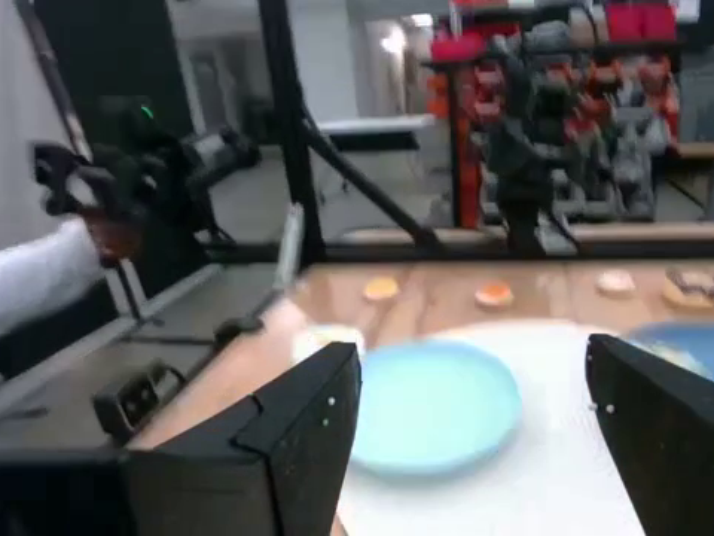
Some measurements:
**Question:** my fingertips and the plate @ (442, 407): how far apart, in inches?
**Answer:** 14 inches

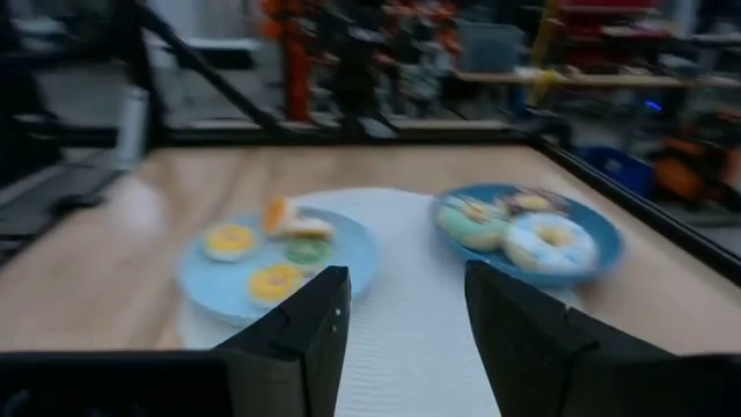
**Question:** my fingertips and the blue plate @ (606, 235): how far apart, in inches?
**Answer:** 15 inches

